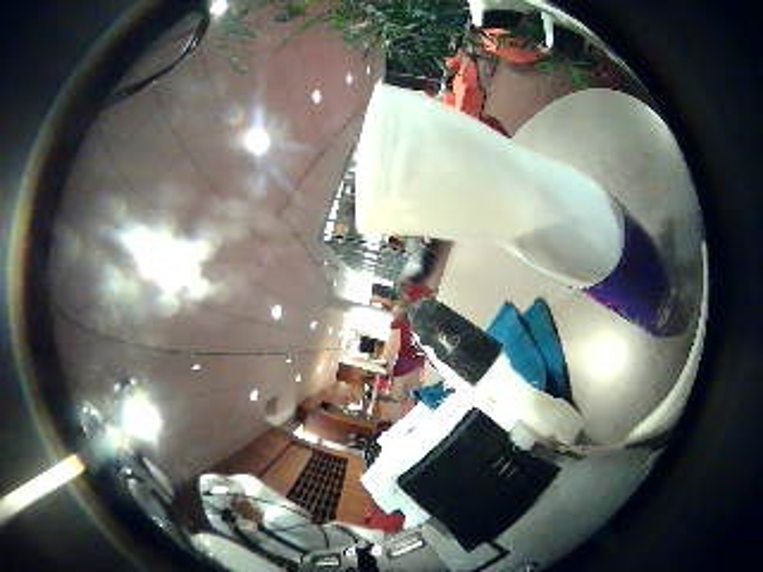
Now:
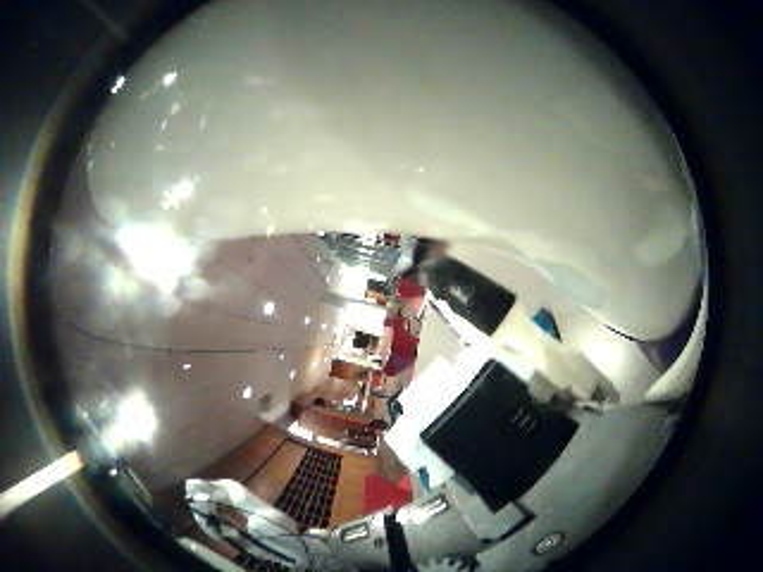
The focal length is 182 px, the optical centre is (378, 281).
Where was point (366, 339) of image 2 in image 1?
[372, 344]
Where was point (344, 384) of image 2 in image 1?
[350, 388]
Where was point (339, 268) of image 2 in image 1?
[345, 272]
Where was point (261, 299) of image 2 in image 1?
[267, 301]
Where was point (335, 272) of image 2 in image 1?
[340, 277]
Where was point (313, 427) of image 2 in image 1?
[319, 431]
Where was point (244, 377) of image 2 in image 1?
[250, 380]
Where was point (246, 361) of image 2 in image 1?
[253, 363]
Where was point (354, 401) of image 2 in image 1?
[360, 405]
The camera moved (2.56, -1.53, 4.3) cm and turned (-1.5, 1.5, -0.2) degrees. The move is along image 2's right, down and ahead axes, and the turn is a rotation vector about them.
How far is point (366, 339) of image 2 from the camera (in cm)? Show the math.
In image 1: (372, 344)
Lens distortion: small
Without the rotation = (372, 344) rotated by (1.5, -1.5, 0.2) degrees = (367, 339)
Disparity in x = 367 - 366 = 1 px, too small to triangulate
Estimated depth: about 545.0 cm
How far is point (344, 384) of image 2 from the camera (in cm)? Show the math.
In image 1: (350, 388)
Lens distortion: too large to triangulate
Estimated depth: about 547.2 cm
